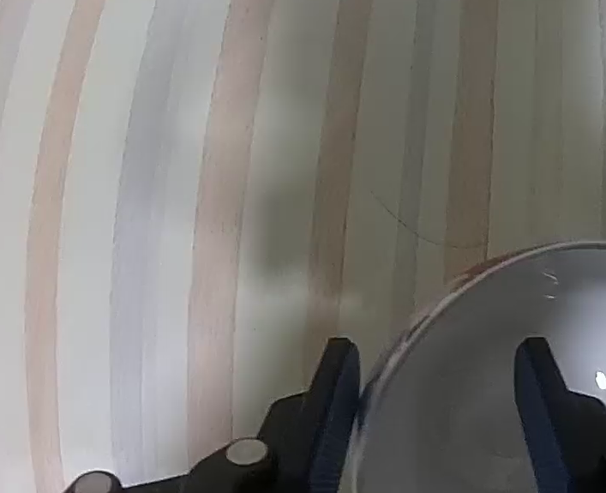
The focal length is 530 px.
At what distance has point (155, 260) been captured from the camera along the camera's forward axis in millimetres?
184

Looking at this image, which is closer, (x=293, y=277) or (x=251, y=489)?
(x=251, y=489)

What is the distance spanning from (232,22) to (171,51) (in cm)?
2.5

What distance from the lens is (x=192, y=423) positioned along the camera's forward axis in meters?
0.18

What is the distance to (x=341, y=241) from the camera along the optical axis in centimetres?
18.3

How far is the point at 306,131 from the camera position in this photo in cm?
18.4

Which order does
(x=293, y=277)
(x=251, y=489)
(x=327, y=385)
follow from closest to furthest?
(x=251, y=489), (x=327, y=385), (x=293, y=277)

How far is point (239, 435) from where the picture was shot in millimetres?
181

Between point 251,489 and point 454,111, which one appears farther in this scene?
point 454,111

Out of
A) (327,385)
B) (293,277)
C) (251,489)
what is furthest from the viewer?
(293,277)

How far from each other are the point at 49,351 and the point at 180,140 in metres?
0.10

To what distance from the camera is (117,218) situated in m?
0.18

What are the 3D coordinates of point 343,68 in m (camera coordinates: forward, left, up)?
(0.184, -0.013, 0.065)

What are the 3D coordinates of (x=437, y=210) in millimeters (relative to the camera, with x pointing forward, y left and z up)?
(182, -48, 13)

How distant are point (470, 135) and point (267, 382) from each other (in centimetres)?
11.6

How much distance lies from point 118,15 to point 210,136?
0.07 m

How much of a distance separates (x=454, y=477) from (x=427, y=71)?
0.14 meters

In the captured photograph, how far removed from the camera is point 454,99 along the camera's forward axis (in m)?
0.18

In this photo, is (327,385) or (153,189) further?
(153,189)

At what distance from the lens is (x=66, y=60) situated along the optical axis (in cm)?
18.7

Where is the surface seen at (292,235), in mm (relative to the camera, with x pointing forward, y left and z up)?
(183, 4, 4)

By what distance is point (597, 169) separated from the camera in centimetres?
18.0

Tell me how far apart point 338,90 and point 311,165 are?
0.03 meters
